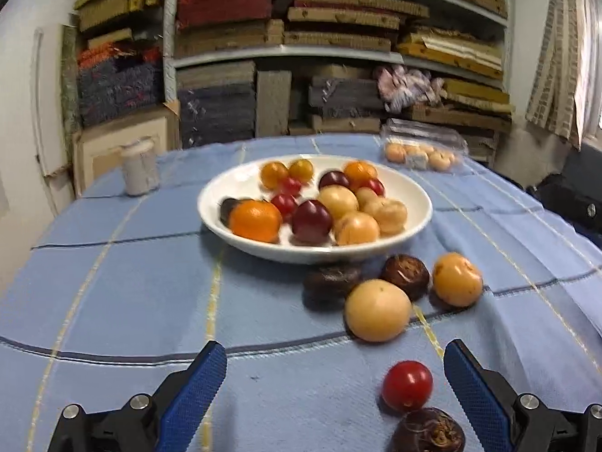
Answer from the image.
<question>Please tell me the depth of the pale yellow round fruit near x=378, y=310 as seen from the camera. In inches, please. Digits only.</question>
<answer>7.0</answer>
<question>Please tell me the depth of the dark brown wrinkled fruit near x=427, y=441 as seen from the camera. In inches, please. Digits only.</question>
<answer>4.5</answer>
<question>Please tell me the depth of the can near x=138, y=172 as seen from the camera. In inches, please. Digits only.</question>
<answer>13.9</answer>
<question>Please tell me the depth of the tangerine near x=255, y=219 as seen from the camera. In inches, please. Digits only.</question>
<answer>9.1</answer>
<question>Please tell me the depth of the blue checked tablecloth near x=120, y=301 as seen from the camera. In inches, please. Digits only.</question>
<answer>7.8</answer>
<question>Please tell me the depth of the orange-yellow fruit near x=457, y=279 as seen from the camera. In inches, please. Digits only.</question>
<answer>8.0</answer>
